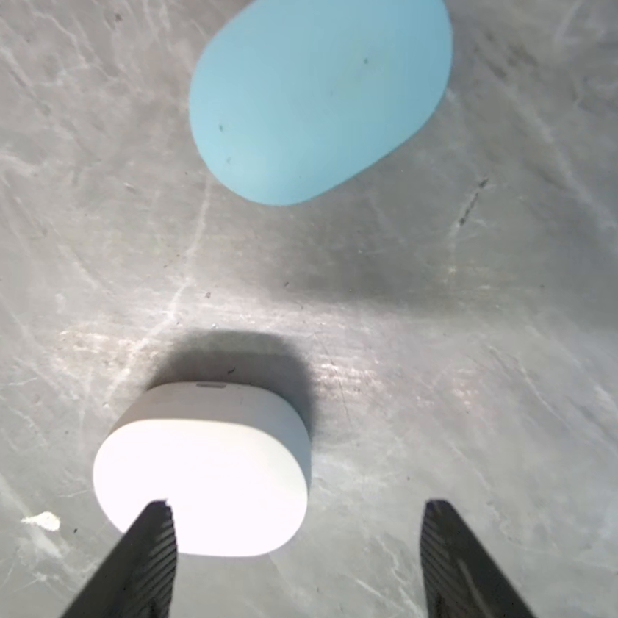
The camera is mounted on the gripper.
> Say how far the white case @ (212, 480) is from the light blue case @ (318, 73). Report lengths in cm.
10.1
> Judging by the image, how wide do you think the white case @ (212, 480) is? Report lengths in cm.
5.9
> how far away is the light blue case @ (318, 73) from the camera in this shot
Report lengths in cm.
10.5
